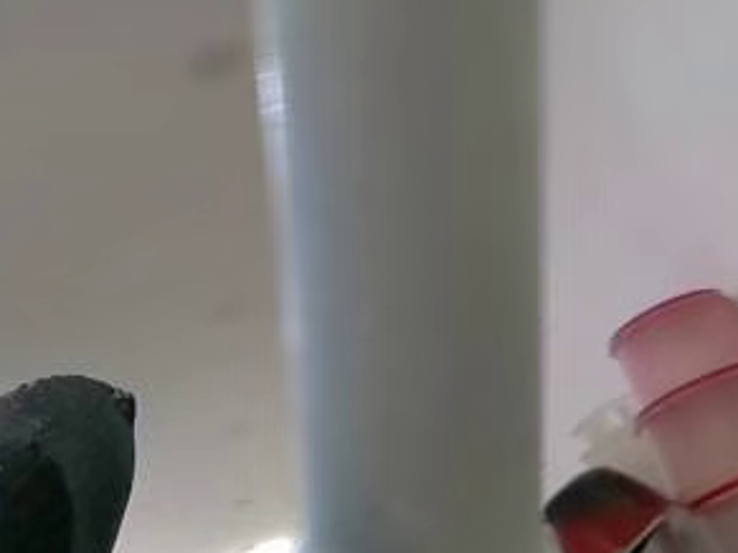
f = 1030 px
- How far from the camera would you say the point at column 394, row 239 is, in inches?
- Looks like 3.3 in.
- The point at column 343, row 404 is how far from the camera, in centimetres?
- That's 9.0 cm.
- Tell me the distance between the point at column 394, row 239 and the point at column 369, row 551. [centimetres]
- Just about 3.0 cm.
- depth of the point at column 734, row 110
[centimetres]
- 81.1 cm, roughly.
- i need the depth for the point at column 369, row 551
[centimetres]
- It's roughly 9.4 cm from the lens.
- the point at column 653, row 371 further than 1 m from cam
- no
